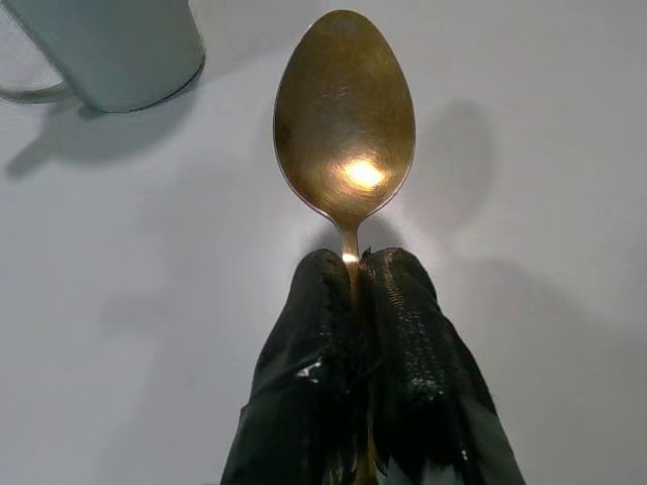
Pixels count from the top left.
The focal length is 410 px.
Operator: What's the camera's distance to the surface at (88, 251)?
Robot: Maybe 168 mm.
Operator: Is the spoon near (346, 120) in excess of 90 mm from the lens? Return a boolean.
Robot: True
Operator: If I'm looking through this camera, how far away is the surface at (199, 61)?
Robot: Approximately 221 mm.
